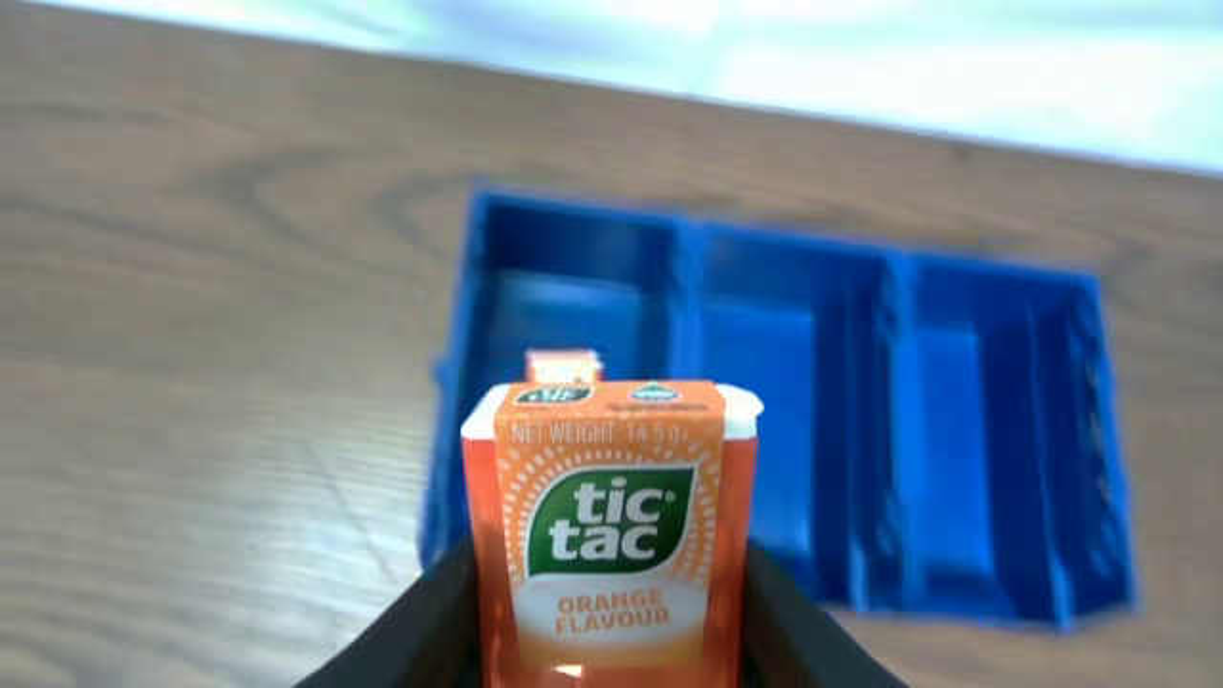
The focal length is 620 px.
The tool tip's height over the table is 0.227 meters.
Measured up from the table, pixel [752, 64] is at 0.029 meters.
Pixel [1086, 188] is 0.000 meters above the table.
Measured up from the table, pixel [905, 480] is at 0.082 meters.
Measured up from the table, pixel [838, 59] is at 0.041 meters.
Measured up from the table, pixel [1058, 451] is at 0.058 meters.
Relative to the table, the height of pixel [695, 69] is 0.020 meters.
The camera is 0.328 meters above the table.
